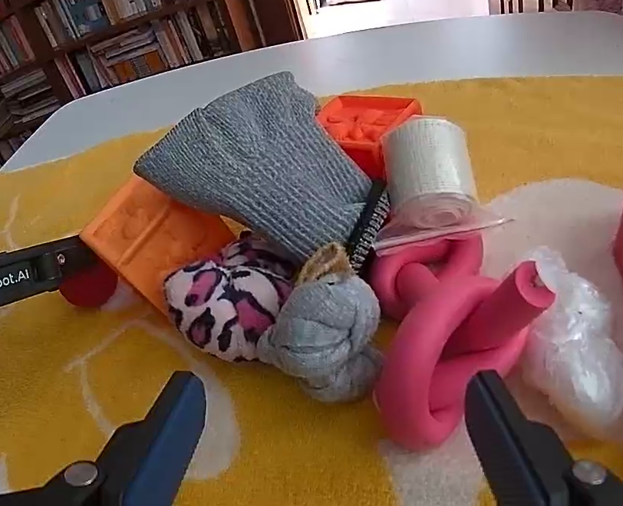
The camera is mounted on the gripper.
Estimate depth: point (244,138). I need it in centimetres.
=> 18.5
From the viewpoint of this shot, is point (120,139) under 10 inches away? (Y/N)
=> N
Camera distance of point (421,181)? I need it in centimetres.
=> 18.6
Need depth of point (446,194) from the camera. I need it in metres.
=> 0.182
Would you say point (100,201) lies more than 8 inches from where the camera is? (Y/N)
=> Y
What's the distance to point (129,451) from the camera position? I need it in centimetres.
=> 8.4
